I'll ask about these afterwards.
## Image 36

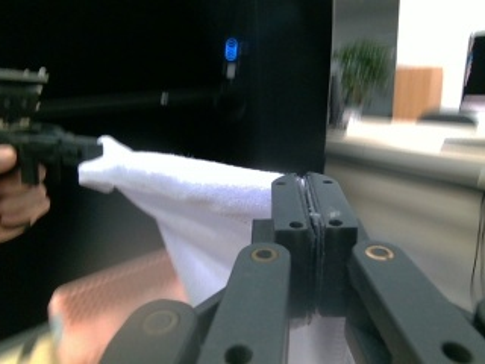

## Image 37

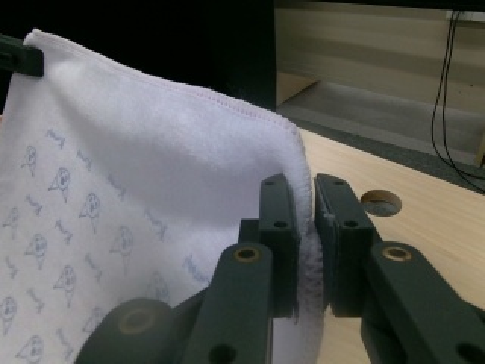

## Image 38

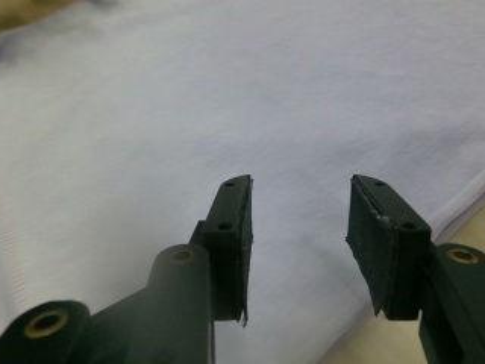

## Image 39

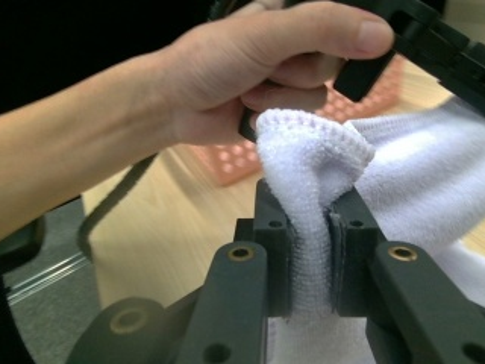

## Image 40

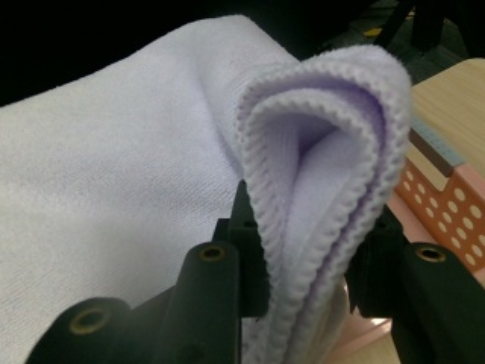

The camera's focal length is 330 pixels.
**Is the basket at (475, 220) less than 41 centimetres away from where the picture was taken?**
yes

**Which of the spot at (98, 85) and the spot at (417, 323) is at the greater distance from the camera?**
spot at (98, 85)

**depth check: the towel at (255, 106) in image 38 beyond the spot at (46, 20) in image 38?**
no

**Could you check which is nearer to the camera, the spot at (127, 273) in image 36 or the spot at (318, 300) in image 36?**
spot at (318, 300) in image 36

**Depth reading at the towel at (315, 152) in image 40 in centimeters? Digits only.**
7.6

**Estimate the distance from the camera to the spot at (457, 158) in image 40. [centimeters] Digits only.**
21.2

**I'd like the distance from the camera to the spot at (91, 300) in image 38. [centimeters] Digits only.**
16.7

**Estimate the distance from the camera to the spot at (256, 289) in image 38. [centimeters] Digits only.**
14.9

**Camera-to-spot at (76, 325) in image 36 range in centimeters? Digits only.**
67.9

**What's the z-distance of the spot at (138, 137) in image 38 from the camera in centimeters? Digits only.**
21.8

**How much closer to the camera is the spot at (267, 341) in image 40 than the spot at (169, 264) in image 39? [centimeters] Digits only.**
22.0

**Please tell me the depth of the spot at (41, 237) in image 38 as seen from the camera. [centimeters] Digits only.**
19.6

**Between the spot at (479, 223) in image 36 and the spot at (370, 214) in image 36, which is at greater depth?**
spot at (370, 214) in image 36

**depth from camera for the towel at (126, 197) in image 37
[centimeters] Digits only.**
20.5

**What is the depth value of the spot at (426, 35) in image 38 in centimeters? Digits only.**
20.2

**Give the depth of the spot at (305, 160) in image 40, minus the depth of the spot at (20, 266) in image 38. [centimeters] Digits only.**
-11.2

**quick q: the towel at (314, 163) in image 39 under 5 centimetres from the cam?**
no

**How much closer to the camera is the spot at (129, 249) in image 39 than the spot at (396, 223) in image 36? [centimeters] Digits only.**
126.9

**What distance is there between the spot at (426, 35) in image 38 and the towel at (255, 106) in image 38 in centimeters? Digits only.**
12.1

